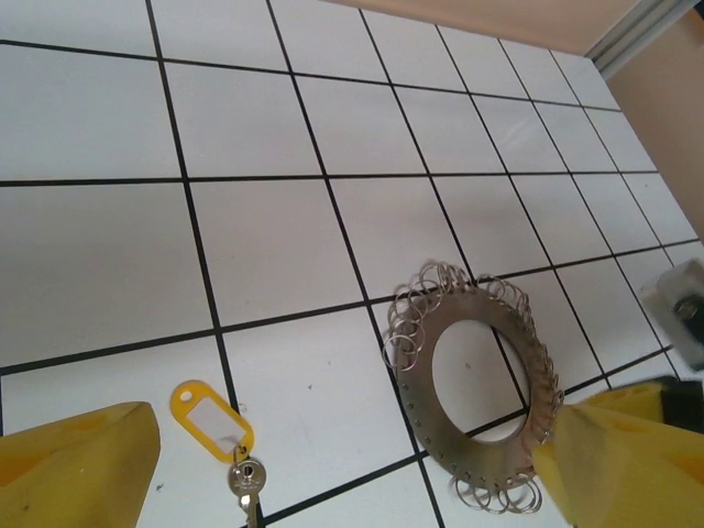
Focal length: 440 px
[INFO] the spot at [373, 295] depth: 29.8 cm
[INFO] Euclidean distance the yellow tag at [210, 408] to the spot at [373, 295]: 12.7 cm
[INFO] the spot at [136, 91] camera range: 28.6 cm
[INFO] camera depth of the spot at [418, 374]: 28.5 cm
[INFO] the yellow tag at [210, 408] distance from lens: 22.5 cm
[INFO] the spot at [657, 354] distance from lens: 40.5 cm
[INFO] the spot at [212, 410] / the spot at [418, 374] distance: 13.1 cm
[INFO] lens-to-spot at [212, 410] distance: 22.5 cm
